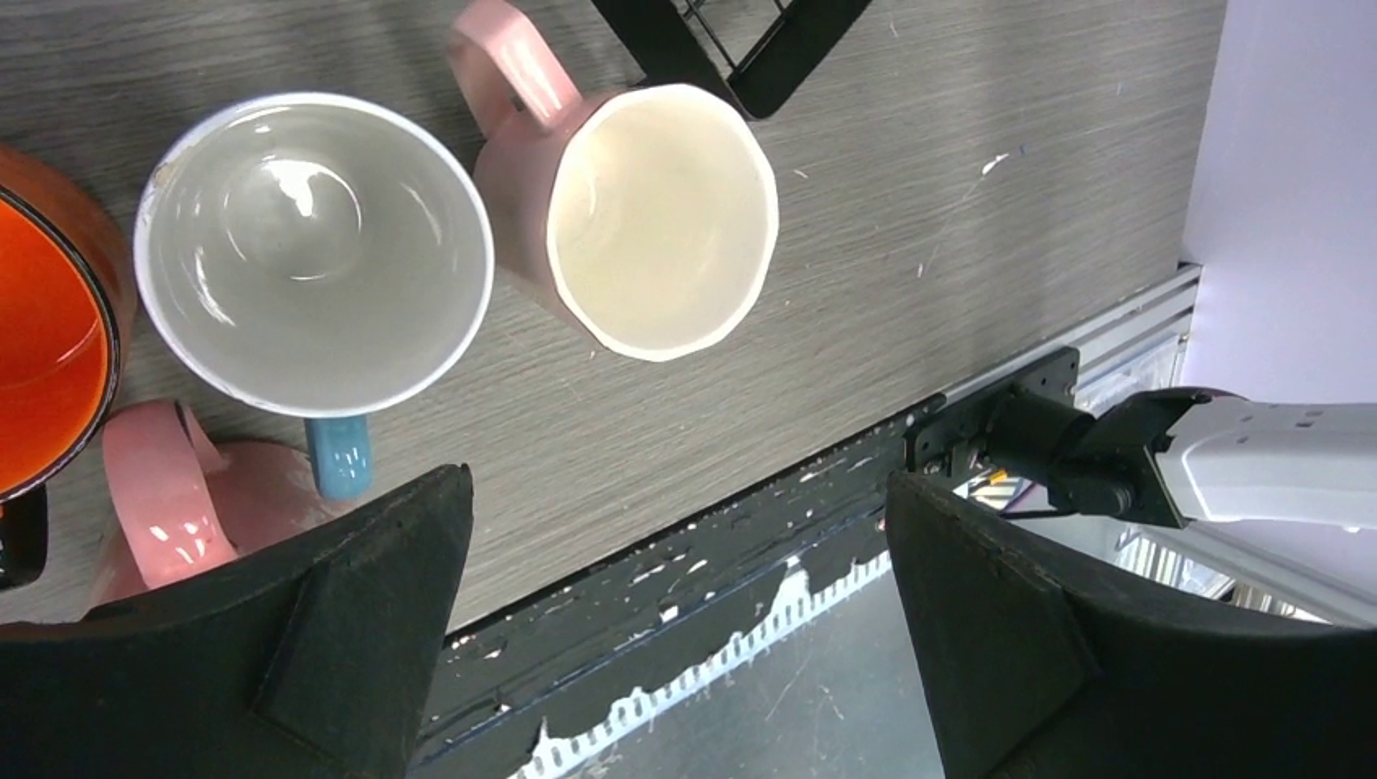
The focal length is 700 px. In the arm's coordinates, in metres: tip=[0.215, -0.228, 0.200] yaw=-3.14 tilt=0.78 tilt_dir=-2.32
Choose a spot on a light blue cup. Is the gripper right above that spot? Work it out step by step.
Light blue cup: at (312, 234)
Going straight down, the gripper lands at: (434, 315)
Offset right in the picture ≈ -0.042 m
Offset up in the picture ≈ 0.037 m
Picture right, in the arm's axes = (cos(yaw), sin(yaw)) = (cos(-3.14), sin(-3.14)) = (-1.000, -0.002)
Picture up, in the arm's axes = (-sin(yaw), cos(yaw)) = (0.002, -1.000)
Move = offset right * picture right + offset up * picture up = -0.042 * (-1.000, -0.002) + 0.037 * (0.002, -1.000) = (0.042, -0.037) m
Goal = tip + move = (0.215, -0.228) + (0.042, -0.037) = (0.257, -0.265) m
Distance to move = sqrt(0.042^2 + (-0.037)^2) = 0.056 m
Lined up (within 0.02 m)? 0.056 >= 0.02, so no
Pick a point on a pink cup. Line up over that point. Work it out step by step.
Pink cup: at (624, 177)
Going straight down, the gripper lands at: (434, 315)
Offset right in the picture ≈ 0.071 m
Offset up in the picture ≈ 0.056 m
Picture right, in the arm's axes = (cos(yaw), sin(yaw)) = (cos(-3.14), sin(-3.14)) = (-1.000, -0.002)
Picture up, in the arm's axes = (-sin(yaw), cos(yaw)) = (0.002, -1.000)
Move = offset right * picture right + offset up * picture up = 0.071 * (-1.000, -0.002) + 0.056 * (0.002, -1.000) = (-0.071, -0.056) m
Goal = tip + move = (0.215, -0.228) + (-0.071, -0.056) = (0.144, -0.284) m
Distance to move = sqrt((-0.071)^2 + (-0.056)^2) = 0.090 m
Lined up to begin with (within 0.02 m)? 0.090 >= 0.02, so no
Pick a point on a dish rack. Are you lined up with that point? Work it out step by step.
Dish rack: at (686, 44)
Going straight down, the gripper lands at: (434, 315)
Offset right in the picture ≈ 0.076 m
Offset up in the picture ≈ 0.101 m
Picture right, in the arm's axes = (cos(yaw), sin(yaw)) = (cos(-3.14), sin(-3.14)) = (-1.000, -0.002)
Picture up, in the arm's axes = (-sin(yaw), cos(yaw)) = (0.002, -1.000)
Move = offset right * picture right + offset up * picture up = 0.076 * (-1.000, -0.002) + 0.101 * (0.002, -1.000) = (-0.076, -0.101) m
Goal = tip + move = (0.215, -0.228) + (-0.076, -0.101) = (0.139, -0.329) m
Distance to move = sqrt((-0.076)^2 + (-0.101)^2) = 0.126 m
Lined up (within 0.02 m)? 0.126 >= 0.02, so no
